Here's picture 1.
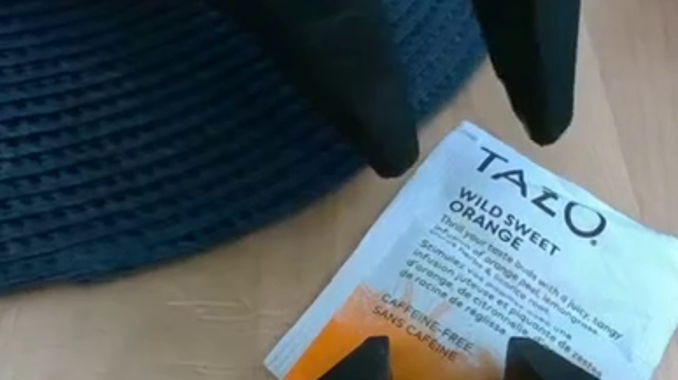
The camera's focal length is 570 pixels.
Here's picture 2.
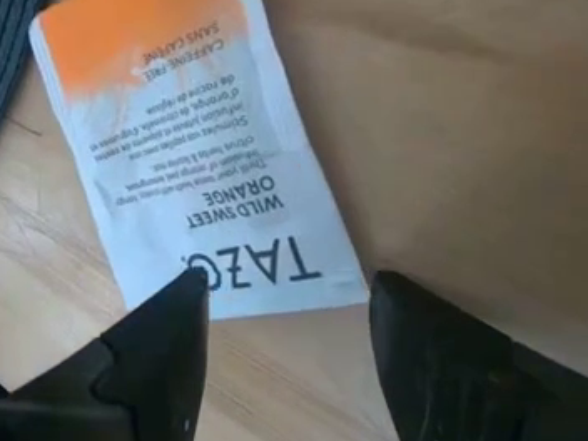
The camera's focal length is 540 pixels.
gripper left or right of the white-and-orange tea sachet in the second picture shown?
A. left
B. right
B
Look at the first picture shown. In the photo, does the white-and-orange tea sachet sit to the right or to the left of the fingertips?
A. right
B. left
A
